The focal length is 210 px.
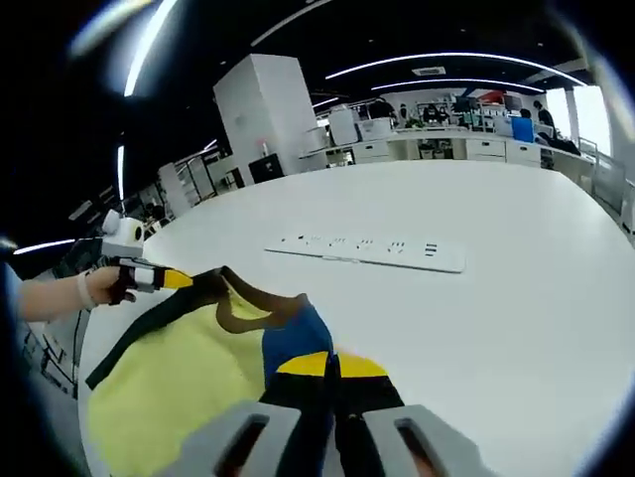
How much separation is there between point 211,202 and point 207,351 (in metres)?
1.372

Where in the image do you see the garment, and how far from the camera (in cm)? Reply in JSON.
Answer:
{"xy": [179, 363], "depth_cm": 16.5}

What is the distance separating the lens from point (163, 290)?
334 millimetres

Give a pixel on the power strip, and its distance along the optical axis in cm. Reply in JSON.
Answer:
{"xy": [367, 250], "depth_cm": 26.3}

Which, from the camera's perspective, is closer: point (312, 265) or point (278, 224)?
point (312, 265)

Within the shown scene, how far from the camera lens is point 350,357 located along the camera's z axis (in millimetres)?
99

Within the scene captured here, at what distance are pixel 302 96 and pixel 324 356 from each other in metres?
3.394

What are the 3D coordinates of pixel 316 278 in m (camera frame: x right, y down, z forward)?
(-0.014, 0.029, 0.245)

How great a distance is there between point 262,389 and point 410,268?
0.605 feet

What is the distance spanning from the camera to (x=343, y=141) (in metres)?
2.051

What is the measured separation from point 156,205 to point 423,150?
6791 millimetres

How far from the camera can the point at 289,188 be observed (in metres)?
0.748

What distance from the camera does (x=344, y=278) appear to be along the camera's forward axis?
231 millimetres

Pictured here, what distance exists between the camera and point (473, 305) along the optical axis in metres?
0.148

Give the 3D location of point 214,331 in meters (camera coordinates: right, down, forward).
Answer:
(-0.125, 0.085, 0.196)

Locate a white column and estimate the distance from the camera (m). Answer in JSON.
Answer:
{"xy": [262, 119], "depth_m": 2.179}

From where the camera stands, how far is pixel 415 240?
0.254m

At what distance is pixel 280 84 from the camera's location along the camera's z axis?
2.122 metres

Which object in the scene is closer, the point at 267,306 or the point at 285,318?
the point at 285,318
